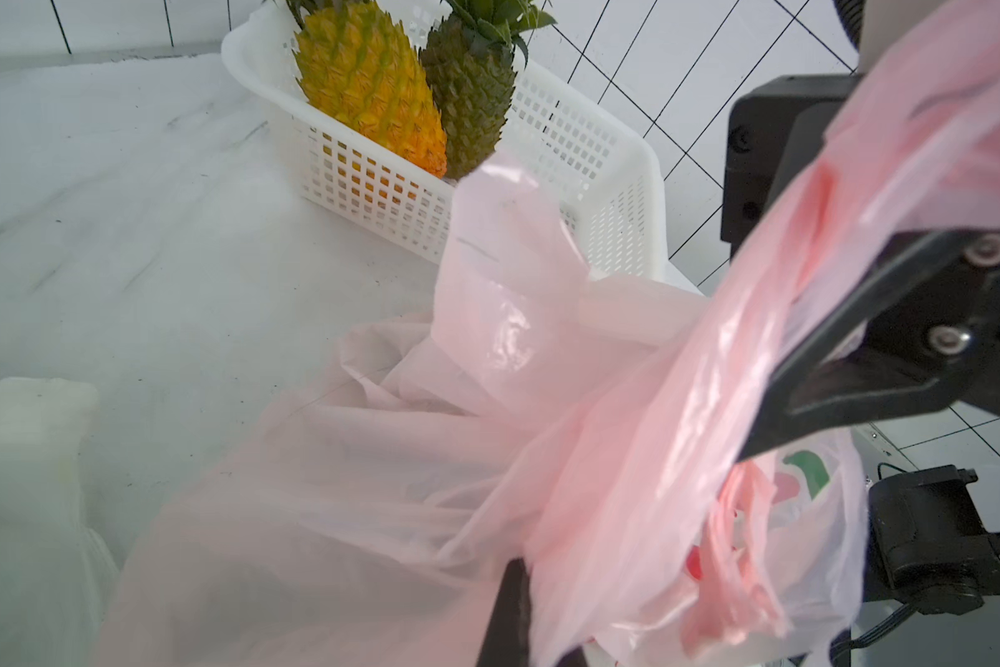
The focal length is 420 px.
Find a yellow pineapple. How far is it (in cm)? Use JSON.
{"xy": [364, 81], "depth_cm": 29.2}
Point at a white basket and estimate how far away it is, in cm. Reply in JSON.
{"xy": [584, 154], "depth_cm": 49.2}
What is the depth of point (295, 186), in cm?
34.3
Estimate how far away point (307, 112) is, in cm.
26.5
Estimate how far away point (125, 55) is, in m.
0.345
